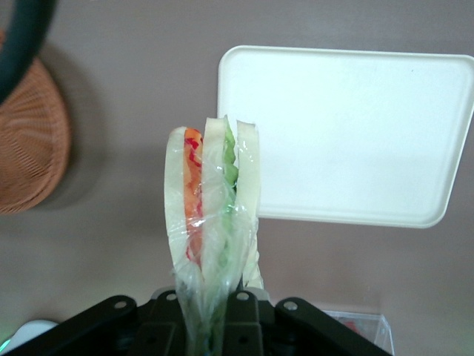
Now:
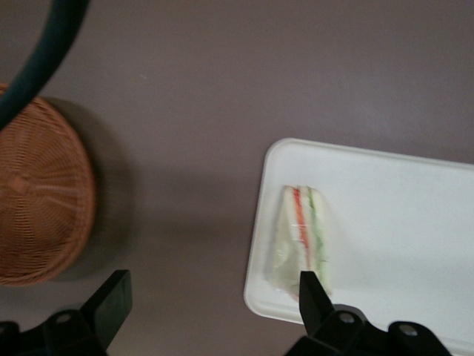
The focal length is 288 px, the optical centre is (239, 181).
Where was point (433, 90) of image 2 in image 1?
out of view
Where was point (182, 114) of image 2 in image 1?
[137, 34]
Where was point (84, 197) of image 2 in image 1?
[56, 122]
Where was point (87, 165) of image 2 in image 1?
[53, 91]
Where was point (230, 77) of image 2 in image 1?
out of view
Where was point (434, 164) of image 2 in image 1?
[370, 56]
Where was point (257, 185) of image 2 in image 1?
[215, 96]
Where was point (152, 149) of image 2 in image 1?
[114, 73]
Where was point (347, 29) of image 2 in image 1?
out of view
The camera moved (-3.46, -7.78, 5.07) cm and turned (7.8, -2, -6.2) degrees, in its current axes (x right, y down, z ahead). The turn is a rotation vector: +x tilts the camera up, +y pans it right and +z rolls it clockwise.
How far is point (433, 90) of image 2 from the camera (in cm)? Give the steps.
In image 1: out of view, so can't triangulate
Depth by eye ≈ 35.7 cm
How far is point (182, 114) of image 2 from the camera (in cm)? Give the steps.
In image 1: (137, 34)
Lens distortion: small
Corrected for the turn = (137, 34) rotated by (-7.8, 2, 6.2) degrees = (167, 73)
Disparity in y = 73 − 114 = -41 px
Pixels from centre = 73 − 181 = -108 px
Depth = (focal length × move down − pixels from centre × move ahead) / disparity = (288 × (-7.78) − (-108) × 5.07) / (-41) = (-2240.64 − (-547.56)) / (-41) = -1693.08 / (-41) = 41.3 cm
